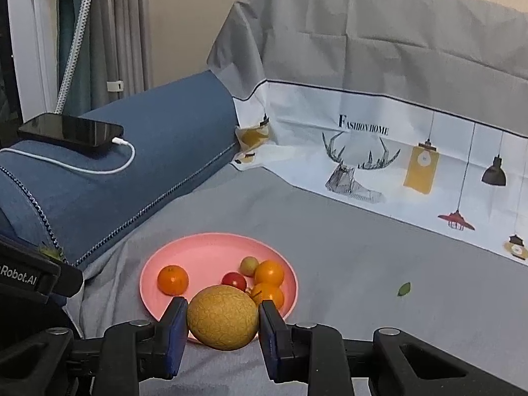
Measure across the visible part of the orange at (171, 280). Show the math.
True size: about 3.9 cm
Edges: (157, 280), (188, 280)
Size in the image = 188 - 157 = 31 px
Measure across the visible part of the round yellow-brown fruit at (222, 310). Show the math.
True size: about 2.4 cm
Edges: (222, 285), (222, 350)
Size in the image = 350 - 285 = 65 px
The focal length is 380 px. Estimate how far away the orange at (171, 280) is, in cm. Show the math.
Depth = focal length * true size / size in the image = 380 * 3.9 / 31 = 47.8 cm
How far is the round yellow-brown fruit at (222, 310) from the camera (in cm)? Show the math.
Depth = focal length * true size / size in the image = 380 * 2.4 / 65 = 14.0 cm
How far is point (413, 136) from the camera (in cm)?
71.5
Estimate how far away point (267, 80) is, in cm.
80.9
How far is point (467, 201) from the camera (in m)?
0.659
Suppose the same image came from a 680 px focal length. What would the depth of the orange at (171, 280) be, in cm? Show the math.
Depth = focal length * true size / size in the image = 680 * 3.9 / 31 = 85.5 cm
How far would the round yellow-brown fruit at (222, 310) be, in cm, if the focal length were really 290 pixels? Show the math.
Depth = focal length * true size / size in the image = 290 * 2.4 / 65 = 10.7 cm
